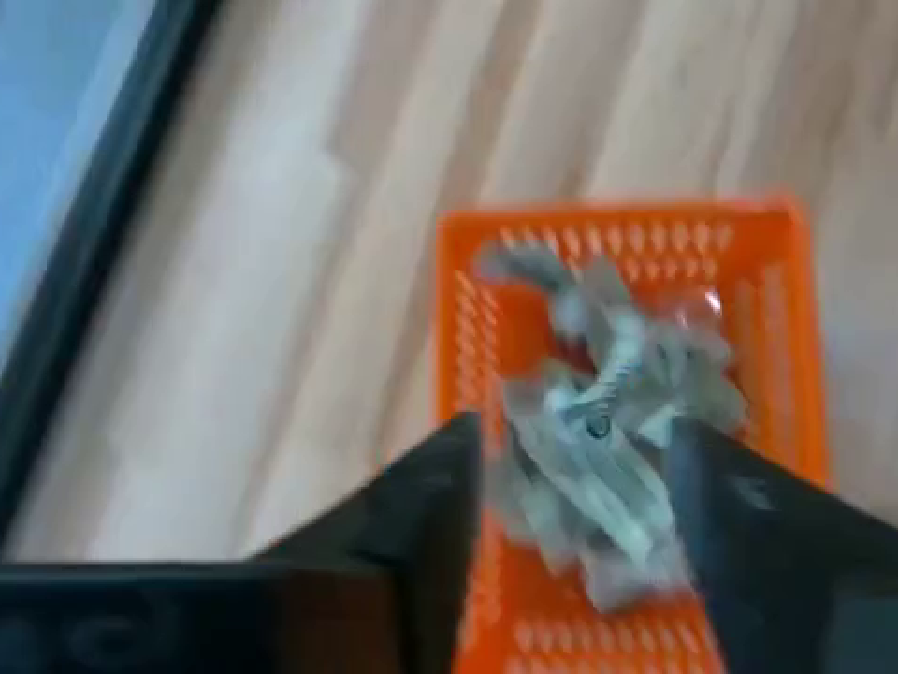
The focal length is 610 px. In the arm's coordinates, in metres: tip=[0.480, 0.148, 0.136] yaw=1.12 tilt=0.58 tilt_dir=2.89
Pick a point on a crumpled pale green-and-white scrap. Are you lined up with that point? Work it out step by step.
Crumpled pale green-and-white scrap: at (580, 506)
Spot straight below the gripper: (598, 461)
Gap right in the image ≈ -0.006 m
Gap up in the image ≈ -0.014 m
Image right, in the arm's axes = (cos(yaw), sin(yaw)) = (cos(1.12), sin(1.12)) = (0.436, 0.900)
Image up, in the arm's axes = (-sin(yaw), cos(yaw)) = (-0.900, 0.436)
Move = gap right · image right + gap up · image up = -0.006 · (0.436, 0.900) + (-0.014) · (-0.900, 0.436) = (0.010, -0.012) m
Goal = tip + move = (0.480, 0.148) + (0.010, -0.012) = (0.490, 0.136) m
Distance to move = √(0.010² + (-0.012)²) = 0.016 m
Lined up (within 0.02 m)? 0.016 < 0.02, so yes
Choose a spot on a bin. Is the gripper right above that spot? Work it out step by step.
Bin: at (461, 321)
Spot straight below the gripper: (598, 461)
Gap right in the image ≈ -0.043 m
Gap up in the image ≈ 0.045 m
Image right, in the arm's axes = (cos(yaw), sin(yaw)) = (cos(1.12), sin(1.12)) = (0.436, 0.900)
Image up, in the arm's axes = (-sin(yaw), cos(yaw)) = (-0.900, 0.436)
Move = gap right · image right + gap up · image up = -0.043 · (0.436, 0.900) + 0.045 · (-0.900, 0.436) = (-0.059, -0.019) m
Goal = tip + move = (0.480, 0.148) + (-0.059, -0.019) = (0.421, 0.129) m
Distance to move = √((-0.059)² + (-0.019)²) = 0.062 m
Lined up (within 0.02 m)? 0.062 ≥ 0.02, so no
